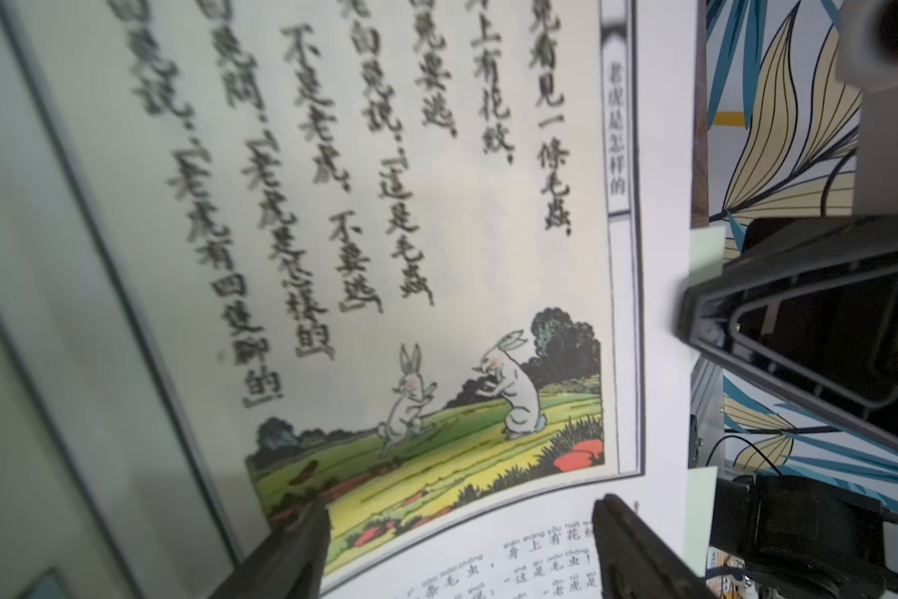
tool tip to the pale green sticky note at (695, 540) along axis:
3 centimeters.
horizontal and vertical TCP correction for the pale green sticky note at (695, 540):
10 centimeters to the right, 7 centimeters down.
